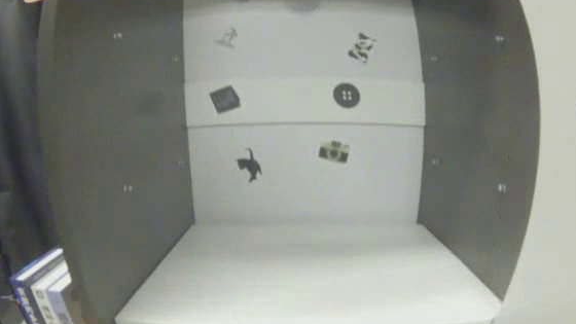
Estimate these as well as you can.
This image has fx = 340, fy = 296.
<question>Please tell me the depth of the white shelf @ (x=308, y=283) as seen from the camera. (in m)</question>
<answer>Close to 0.30 meters.</answer>
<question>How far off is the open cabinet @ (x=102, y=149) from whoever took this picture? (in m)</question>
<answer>The open cabinet @ (x=102, y=149) sits about 0.25 meters away.</answer>
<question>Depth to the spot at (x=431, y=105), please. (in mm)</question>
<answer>Maybe 453 millimeters.</answer>
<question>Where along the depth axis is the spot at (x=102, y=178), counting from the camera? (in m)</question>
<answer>Roughly 0.25 meters.</answer>
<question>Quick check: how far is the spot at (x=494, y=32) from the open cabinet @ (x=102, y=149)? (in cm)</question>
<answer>Straight line: 37 centimeters.</answer>
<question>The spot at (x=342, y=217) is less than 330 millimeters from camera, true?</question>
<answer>No</answer>
